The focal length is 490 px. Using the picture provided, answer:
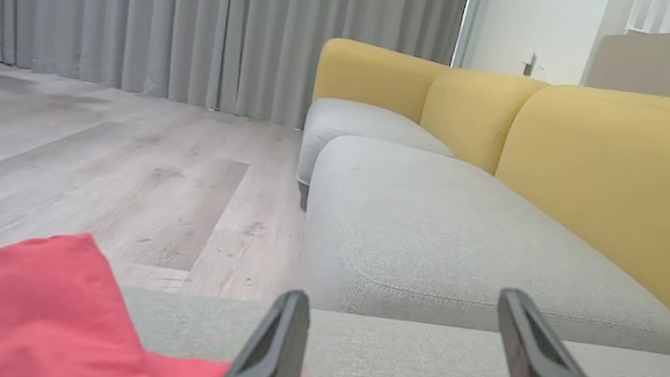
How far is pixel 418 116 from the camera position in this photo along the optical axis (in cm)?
276.8

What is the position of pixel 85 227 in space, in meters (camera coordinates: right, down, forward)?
(-0.642, 0.105, 1.337)

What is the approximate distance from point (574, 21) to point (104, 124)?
6.992ft

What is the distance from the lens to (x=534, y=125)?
1459 mm

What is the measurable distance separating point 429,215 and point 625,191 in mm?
469

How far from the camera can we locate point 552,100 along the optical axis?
141.8 centimetres

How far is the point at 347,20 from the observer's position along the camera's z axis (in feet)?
11.496

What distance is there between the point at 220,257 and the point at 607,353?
1.054m

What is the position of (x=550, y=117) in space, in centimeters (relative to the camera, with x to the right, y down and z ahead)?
(62.1, -20.9, 137.5)

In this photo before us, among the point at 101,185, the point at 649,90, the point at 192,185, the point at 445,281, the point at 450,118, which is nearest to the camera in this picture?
the point at 445,281

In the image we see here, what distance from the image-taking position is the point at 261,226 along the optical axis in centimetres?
161.1

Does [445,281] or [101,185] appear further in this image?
[101,185]

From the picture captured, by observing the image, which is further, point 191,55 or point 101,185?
point 191,55

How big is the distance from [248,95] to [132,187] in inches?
77.61

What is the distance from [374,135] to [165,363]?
1.552 metres

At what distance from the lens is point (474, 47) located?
3.121 m

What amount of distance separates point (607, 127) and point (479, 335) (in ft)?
2.924

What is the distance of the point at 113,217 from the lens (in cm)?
144.2

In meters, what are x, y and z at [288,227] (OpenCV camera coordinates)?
(-0.151, 0.131, 1.642)

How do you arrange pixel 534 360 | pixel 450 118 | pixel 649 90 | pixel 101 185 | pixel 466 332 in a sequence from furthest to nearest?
pixel 450 118 > pixel 101 185 > pixel 649 90 > pixel 466 332 > pixel 534 360

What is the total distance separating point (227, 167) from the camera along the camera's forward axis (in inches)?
86.39

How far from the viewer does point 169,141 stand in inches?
95.55

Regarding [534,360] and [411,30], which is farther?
[411,30]
